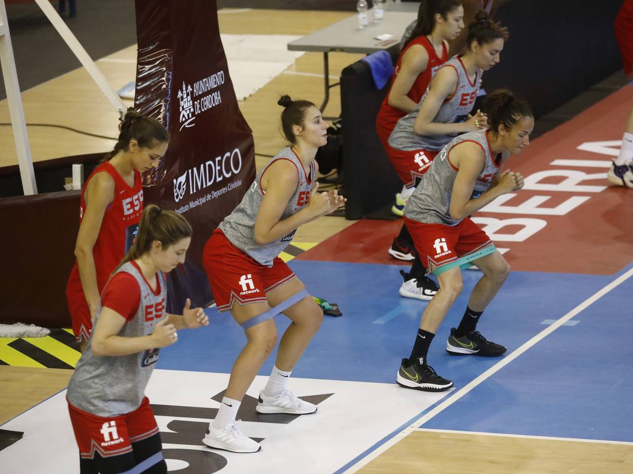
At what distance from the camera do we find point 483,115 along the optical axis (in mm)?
11699

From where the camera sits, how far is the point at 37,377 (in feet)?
37.8

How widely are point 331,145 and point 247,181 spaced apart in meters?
3.86

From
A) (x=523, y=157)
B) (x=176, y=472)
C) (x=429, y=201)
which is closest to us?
(x=176, y=472)

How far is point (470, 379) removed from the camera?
11.1 m

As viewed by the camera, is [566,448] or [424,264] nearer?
[566,448]

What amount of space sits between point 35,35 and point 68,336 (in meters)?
20.1

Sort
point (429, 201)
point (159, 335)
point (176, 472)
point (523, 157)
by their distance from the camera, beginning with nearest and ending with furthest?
point (159, 335) → point (176, 472) → point (429, 201) → point (523, 157)

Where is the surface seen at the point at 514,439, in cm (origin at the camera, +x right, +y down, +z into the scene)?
(92, 94, 977)

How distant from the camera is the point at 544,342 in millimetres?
12020

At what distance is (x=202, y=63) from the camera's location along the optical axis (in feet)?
43.1

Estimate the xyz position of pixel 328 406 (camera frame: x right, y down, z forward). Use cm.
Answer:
(6, 85, 1058)

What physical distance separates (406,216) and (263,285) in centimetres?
166

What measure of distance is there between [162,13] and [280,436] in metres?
3.27

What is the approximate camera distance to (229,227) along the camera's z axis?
9.90m

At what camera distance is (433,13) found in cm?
1368

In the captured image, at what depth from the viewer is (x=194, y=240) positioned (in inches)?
519

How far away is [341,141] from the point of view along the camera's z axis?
18.3m

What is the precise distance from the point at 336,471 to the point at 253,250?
45.8 inches

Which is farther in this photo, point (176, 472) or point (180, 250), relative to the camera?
point (176, 472)

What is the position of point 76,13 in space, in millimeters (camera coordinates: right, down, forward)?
(-3945, -3668, 34580)

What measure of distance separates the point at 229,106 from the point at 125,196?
4.14 metres

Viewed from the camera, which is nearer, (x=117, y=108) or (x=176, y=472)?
(x=176, y=472)
